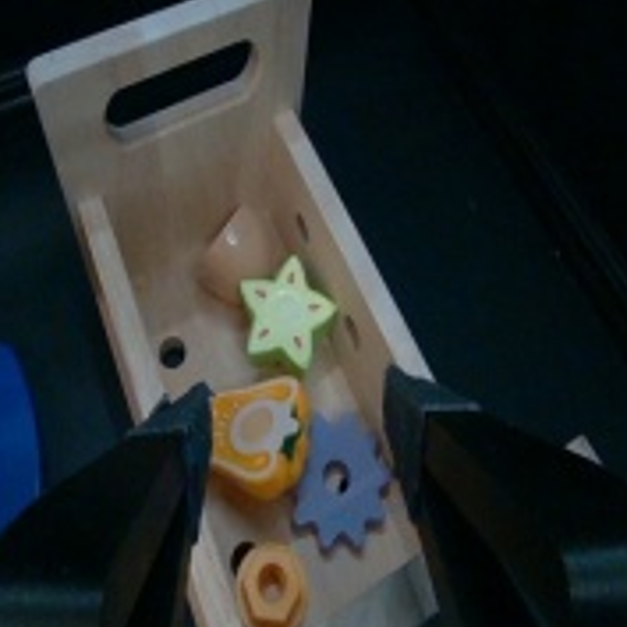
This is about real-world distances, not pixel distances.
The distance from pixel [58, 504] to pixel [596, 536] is eighty millimetres.
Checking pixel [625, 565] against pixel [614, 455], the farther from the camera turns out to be pixel [614, 455].
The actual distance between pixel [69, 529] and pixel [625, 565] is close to seventy-eight millimetres.
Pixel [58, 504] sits eighty-six millimetres from the camera.
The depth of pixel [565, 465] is ninety-four millimetres.
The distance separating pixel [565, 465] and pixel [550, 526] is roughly sixteen millimetres.
